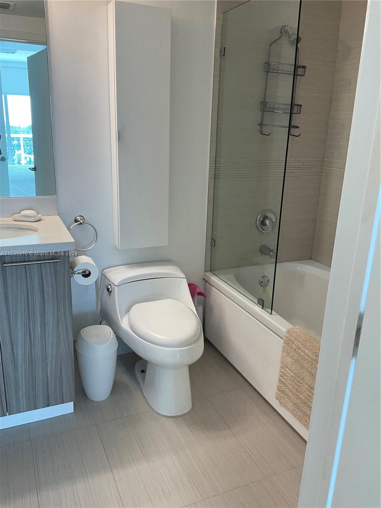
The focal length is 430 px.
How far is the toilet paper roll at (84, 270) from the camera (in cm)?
201.8
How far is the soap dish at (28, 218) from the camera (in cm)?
220.7
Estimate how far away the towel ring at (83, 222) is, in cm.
240.2
